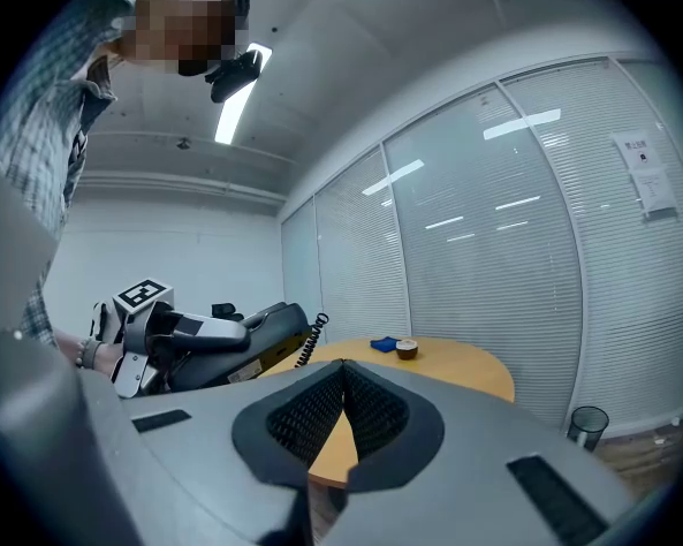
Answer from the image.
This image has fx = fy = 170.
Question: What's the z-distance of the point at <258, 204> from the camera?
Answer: 2.9 m

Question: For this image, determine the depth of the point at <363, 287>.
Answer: 1.5 m

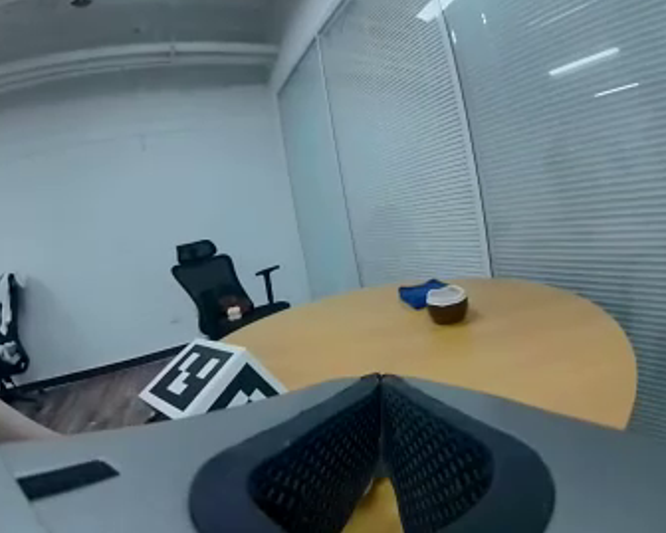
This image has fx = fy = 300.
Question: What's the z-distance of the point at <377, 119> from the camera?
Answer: 1.4 m

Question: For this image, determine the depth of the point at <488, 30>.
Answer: 0.7 m

